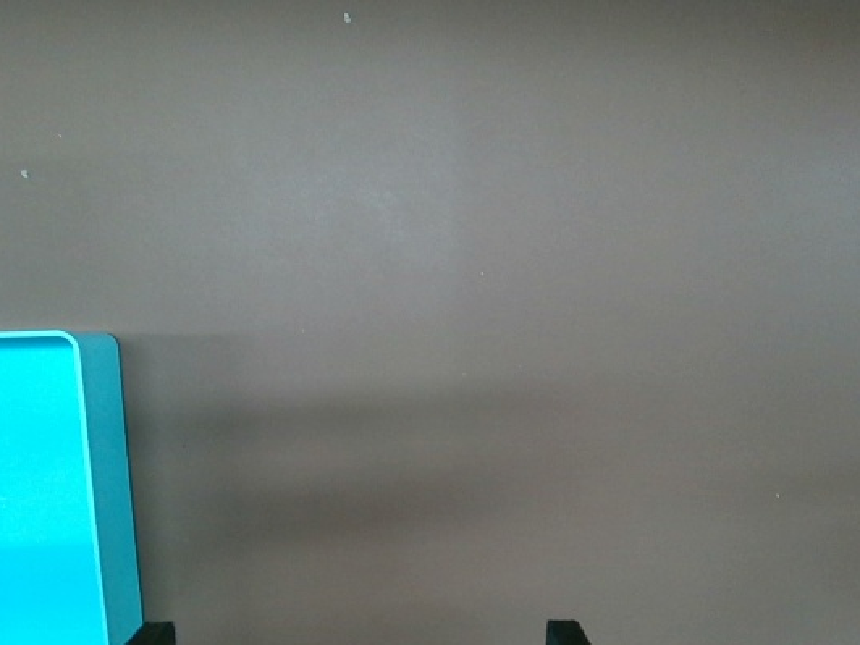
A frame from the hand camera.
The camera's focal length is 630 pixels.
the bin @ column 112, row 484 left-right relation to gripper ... left
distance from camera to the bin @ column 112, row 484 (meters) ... 0.52
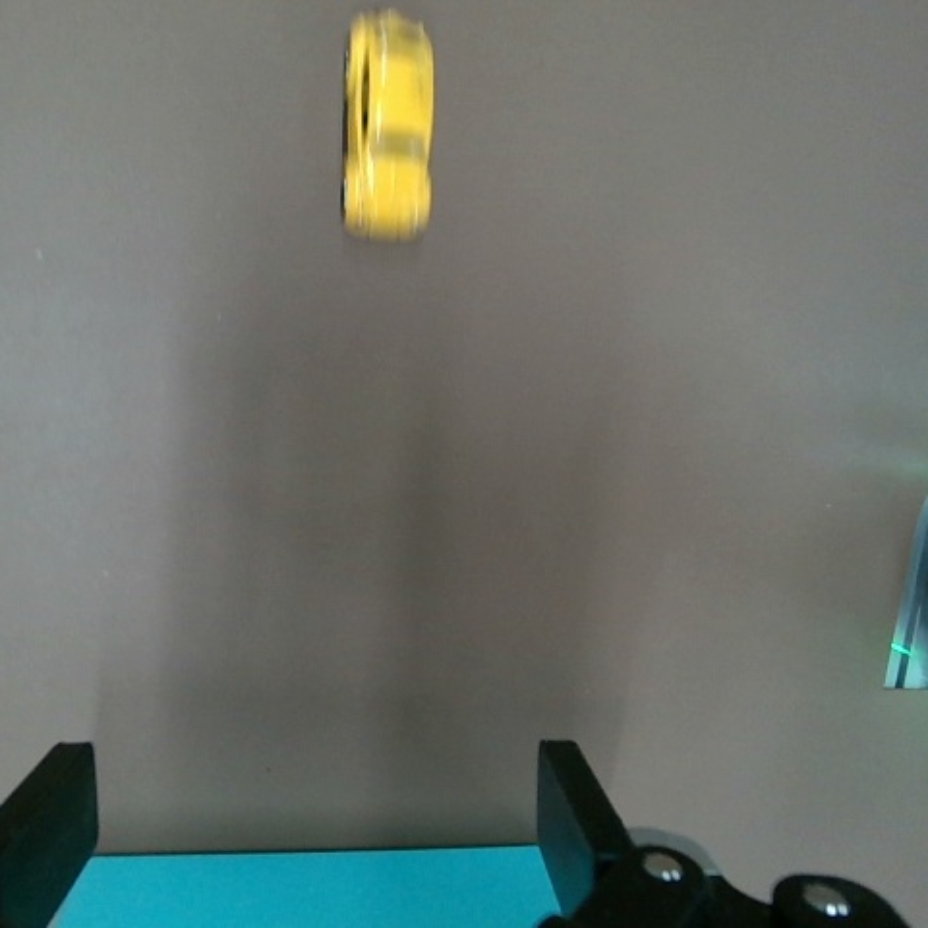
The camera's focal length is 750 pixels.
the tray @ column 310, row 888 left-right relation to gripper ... left
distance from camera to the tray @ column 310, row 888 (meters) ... 0.42
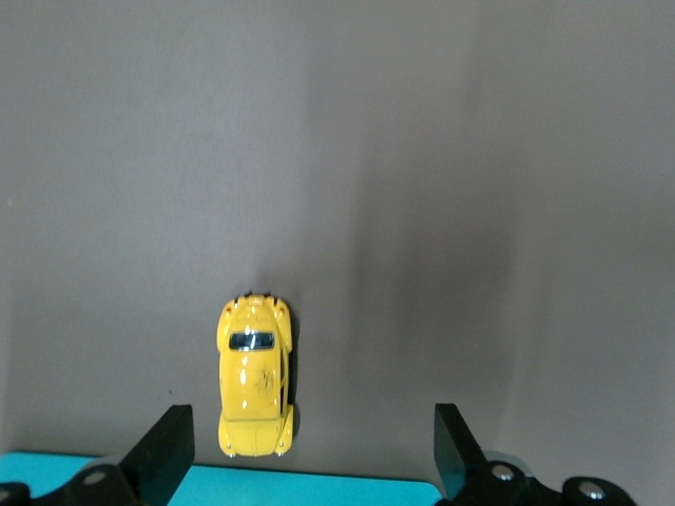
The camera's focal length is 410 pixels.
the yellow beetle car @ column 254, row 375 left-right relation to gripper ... left
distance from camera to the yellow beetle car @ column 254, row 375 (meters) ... 0.23
